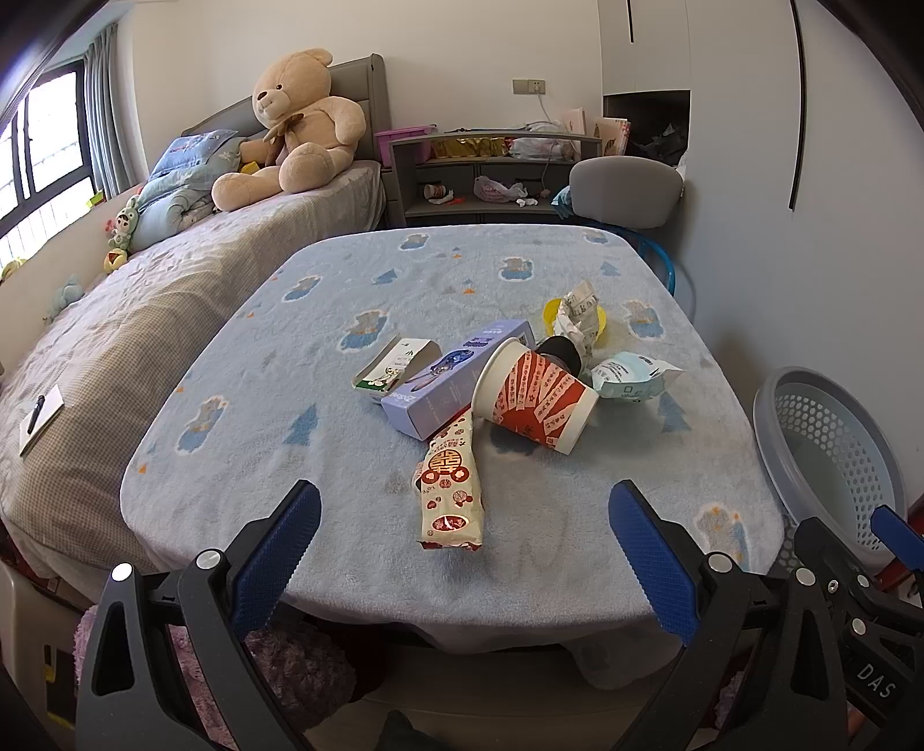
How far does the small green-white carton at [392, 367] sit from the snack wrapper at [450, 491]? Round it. Approx. 0.15 m
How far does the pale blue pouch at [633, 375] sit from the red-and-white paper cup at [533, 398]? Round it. Approx. 0.08 m
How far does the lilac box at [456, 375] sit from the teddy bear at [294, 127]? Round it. Approx. 1.65 m
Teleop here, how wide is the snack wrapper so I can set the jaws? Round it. Approx. 0.04 m
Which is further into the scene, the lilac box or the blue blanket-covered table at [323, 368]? The blue blanket-covered table
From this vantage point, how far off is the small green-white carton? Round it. Approx. 0.32 m
